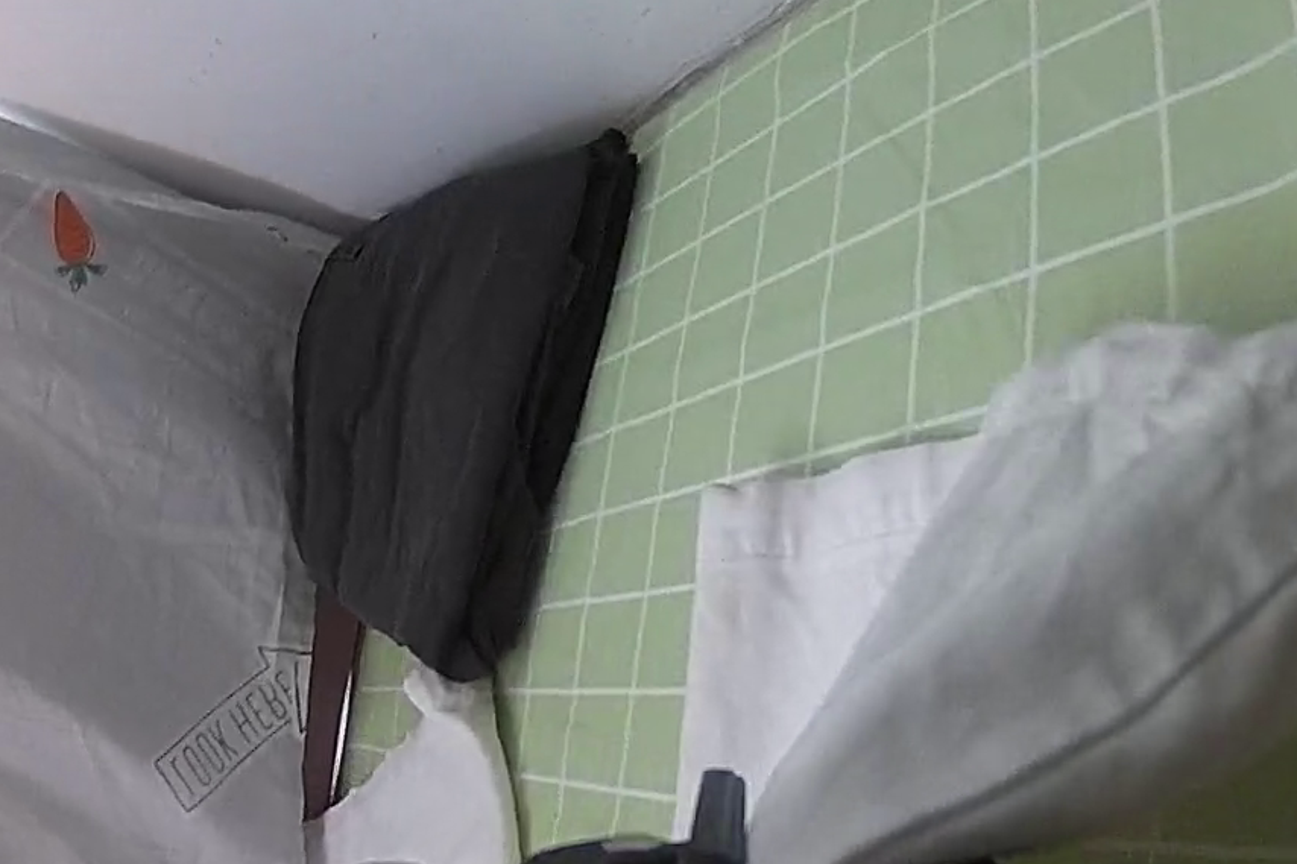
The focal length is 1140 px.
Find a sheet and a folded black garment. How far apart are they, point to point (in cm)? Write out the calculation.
Sheet: at (1048, 99), depth ~ 30.8 cm
Folded black garment: at (439, 403), depth ~ 53.1 cm
Difference across the image ~ 25.1 cm
Depth difference = 53.1 - 30.8 = 22.3 cm
Total distance = sqrt(difference across the image**2 + depth difference**2) = sqrt(25.1**2 + 22.3**2) = 33.6 cm
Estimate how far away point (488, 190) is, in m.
0.549
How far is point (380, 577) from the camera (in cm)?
58.0
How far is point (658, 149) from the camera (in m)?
0.526
